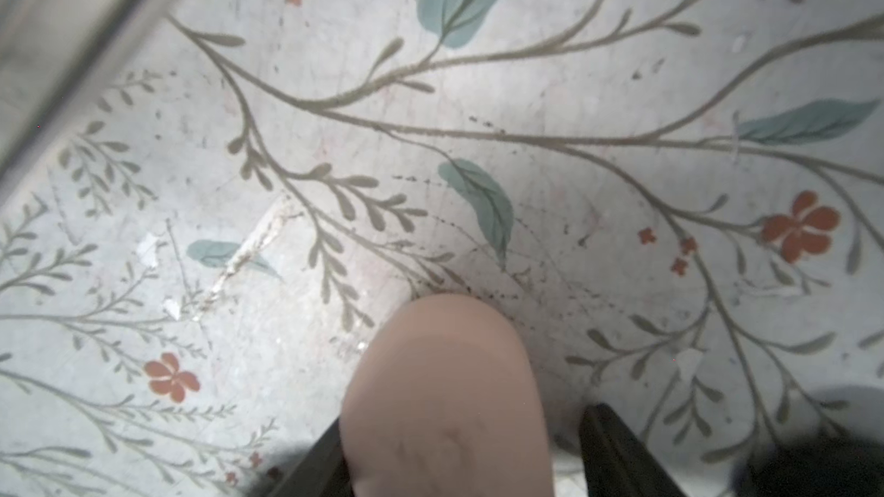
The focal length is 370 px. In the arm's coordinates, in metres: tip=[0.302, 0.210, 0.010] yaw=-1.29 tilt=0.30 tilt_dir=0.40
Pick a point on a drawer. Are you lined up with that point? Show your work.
Drawer: pixel (49, 8)
Going straight down, the gripper lands at: (484, 415)
Offset right in the picture: about -0.099 m
Offset up in the picture: about 0.095 m
Picture right, in the arm's axes = (cos(yaw), sin(yaw)) = (cos(-1.29), sin(-1.29)) = (0.277, -0.961)
Picture up, in the arm's axes = (-sin(yaw), cos(yaw)) = (0.961, 0.277)
Move = offset right * picture right + offset up * picture up = -0.099 * (0.277, -0.961) + 0.095 * (0.961, 0.277) = (0.064, 0.121) m
Goal = tip + move = (0.302, 0.210) + (0.064, 0.121) = (0.366, 0.331) m
Distance to move = sqrt(0.064^2 + 0.121^2) = 0.137 m
Lined up (within 0.02 m)? 0.137 >= 0.02, so no
